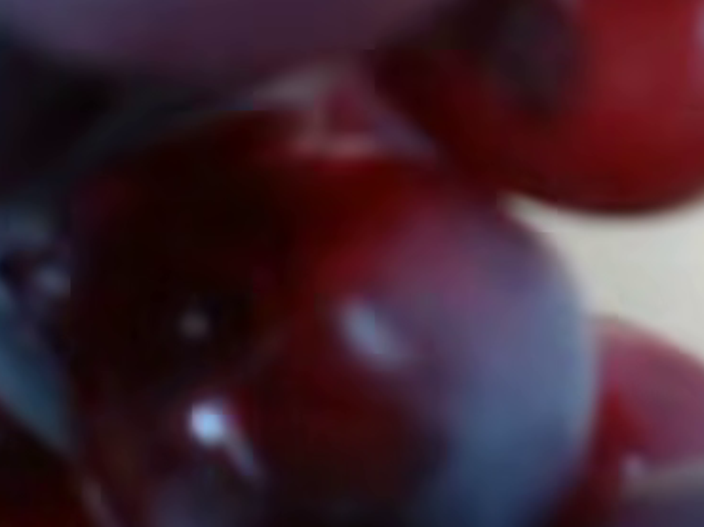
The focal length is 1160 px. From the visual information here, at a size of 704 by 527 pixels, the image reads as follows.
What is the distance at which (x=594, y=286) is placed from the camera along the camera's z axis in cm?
28.8

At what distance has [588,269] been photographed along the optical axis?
290mm

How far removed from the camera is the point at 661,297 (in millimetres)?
287

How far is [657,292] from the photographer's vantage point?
0.942 feet
